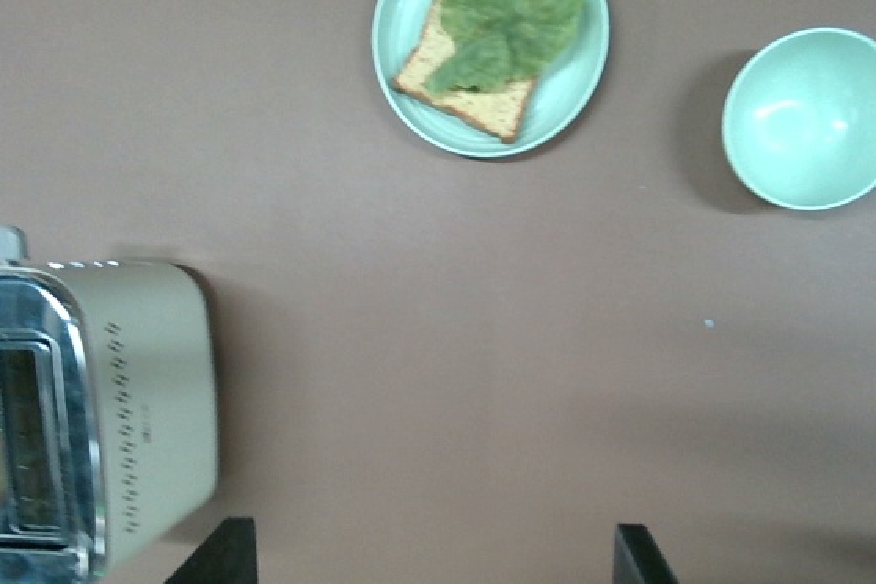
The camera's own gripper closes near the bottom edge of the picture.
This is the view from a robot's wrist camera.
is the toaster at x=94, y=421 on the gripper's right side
no
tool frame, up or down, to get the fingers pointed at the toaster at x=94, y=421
down
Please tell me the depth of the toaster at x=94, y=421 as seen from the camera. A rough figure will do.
44 cm
